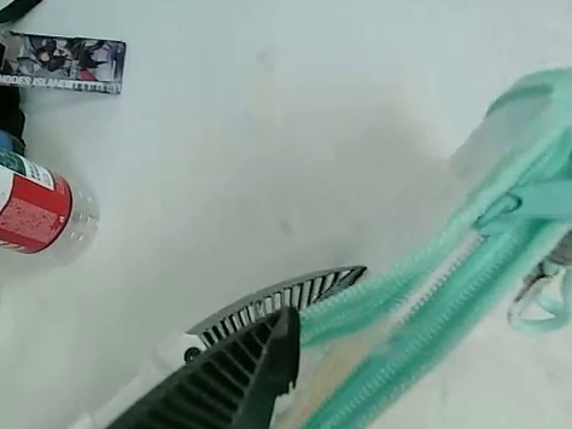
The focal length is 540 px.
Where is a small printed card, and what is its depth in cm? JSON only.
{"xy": [62, 62], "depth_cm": 44.5}
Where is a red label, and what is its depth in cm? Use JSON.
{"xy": [31, 213], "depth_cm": 35.8}
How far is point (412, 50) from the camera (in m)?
0.383
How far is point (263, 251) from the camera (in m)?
0.378
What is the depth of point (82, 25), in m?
0.484
